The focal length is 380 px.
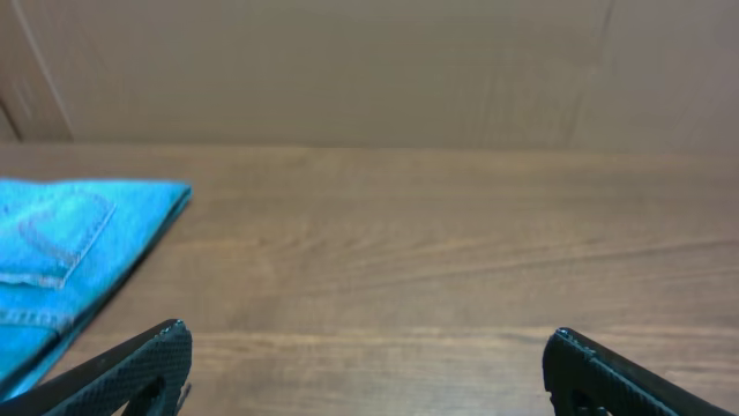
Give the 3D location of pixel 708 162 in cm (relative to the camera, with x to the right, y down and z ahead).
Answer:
(54.8, -7.6, 60.2)

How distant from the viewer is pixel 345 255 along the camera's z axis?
37.7cm

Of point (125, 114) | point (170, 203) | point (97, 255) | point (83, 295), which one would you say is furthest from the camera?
point (125, 114)

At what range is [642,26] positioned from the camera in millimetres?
532

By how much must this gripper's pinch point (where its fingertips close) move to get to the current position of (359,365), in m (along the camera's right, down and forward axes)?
(-0.007, 0.079, 0.175)

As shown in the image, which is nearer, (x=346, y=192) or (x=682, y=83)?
(x=346, y=192)

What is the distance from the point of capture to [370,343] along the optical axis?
287 millimetres

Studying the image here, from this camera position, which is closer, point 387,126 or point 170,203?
point 170,203

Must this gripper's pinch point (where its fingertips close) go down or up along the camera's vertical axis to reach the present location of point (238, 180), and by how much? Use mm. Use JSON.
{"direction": "up", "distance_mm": 72}

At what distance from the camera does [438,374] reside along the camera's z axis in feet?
0.873

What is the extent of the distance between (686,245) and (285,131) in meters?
0.545

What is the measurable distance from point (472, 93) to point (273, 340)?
46.5 cm

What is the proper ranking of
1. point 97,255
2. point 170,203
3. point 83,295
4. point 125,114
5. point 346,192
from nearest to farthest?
point 83,295, point 97,255, point 170,203, point 346,192, point 125,114

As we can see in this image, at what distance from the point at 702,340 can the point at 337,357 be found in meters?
0.292

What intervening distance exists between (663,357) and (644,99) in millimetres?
473

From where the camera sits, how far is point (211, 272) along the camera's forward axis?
34.9cm

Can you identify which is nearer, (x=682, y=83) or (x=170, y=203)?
(x=170, y=203)

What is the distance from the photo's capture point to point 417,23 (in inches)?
20.50

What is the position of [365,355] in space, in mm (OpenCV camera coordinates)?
(-4, 108, 278)

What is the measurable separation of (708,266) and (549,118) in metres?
0.309

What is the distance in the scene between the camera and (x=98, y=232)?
33.7 cm

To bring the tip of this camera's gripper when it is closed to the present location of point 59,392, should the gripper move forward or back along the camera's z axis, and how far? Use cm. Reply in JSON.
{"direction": "back", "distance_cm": 3.7}

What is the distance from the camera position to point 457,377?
0.265 m

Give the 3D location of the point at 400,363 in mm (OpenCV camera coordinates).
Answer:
(21, 112, 273)

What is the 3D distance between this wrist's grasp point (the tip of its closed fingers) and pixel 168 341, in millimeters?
47

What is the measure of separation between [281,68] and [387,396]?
0.467 meters

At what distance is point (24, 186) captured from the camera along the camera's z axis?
1.254 ft
